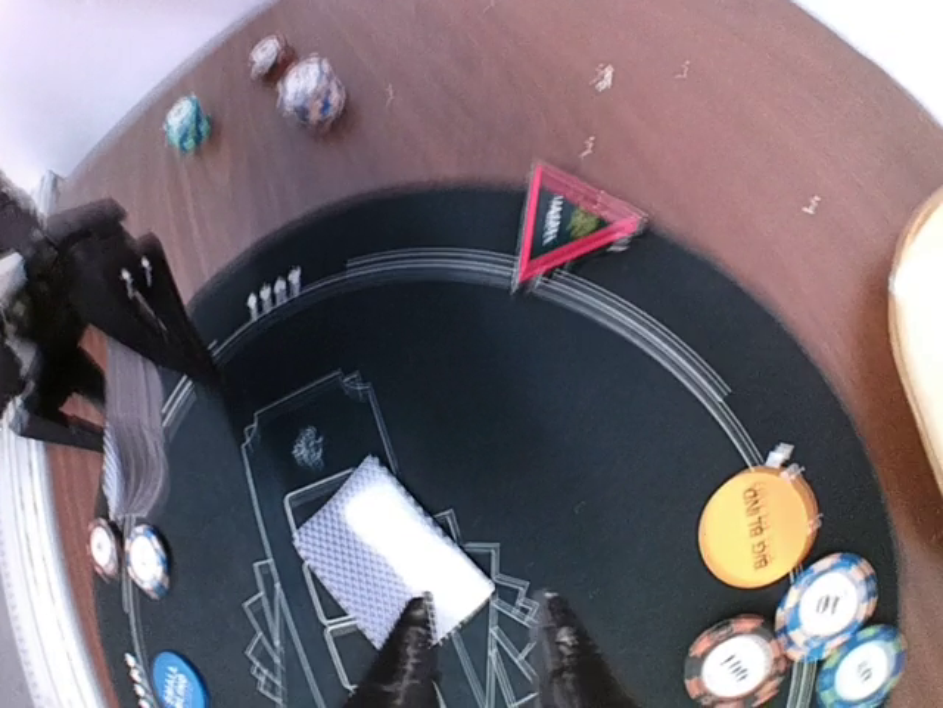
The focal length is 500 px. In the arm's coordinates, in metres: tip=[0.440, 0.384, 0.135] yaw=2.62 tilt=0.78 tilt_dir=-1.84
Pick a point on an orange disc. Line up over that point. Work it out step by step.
Orange disc: at (758, 530)
Going straight down, the gripper lands at: (552, 565)
Offset right in the picture ≈ 0.088 m
Offset up in the picture ≈ 0.008 m
Picture right, in the arm's axes = (cos(yaw), sin(yaw)) = (cos(2.62), sin(2.62)) = (-0.867, 0.498)
Picture up, in the arm's axes = (-sin(yaw), cos(yaw)) = (-0.498, -0.867)
Move = offset right · picture right + offset up · picture up = 0.088 · (-0.867, 0.498) + 0.008 · (-0.498, -0.867) = (-0.080, 0.037) m
Goal = tip + move = (0.440, 0.384) + (-0.080, 0.037) = (0.360, 0.421) m
Distance to move = √((-0.080)² + 0.037²) = 0.088 m
Lined up before moving (within 0.02 m)? 0.088 ≥ 0.02, so no
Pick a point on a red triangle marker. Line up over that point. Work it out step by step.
Red triangle marker: at (575, 220)
Going straight down, the gripper lands at: (552, 565)
Offset right in the picture ≈ 0.021 m
Offset up in the picture ≈ 0.152 m
Picture right, in the arm's axes = (cos(yaw), sin(yaw)) = (cos(2.62), sin(2.62)) = (-0.867, 0.498)
Picture up, in the arm's axes = (-sin(yaw), cos(yaw)) = (-0.498, -0.867)
Move = offset right · picture right + offset up · picture up = 0.021 · (-0.867, 0.498) + 0.152 · (-0.498, -0.867) = (-0.094, -0.121) m
Goal = tip + move = (0.440, 0.384) + (-0.094, -0.121) = (0.346, 0.263) m
Distance to move = √((-0.094)² + (-0.121)²) = 0.153 m
Lined up before moving (within 0.02 m)? 0.153 ≥ 0.02, so no
